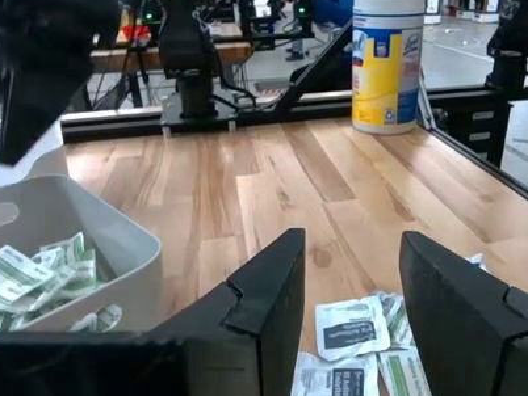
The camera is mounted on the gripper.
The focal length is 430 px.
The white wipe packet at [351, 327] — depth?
Looks like 29.5 cm.
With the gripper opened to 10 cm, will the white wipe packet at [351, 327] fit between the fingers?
yep
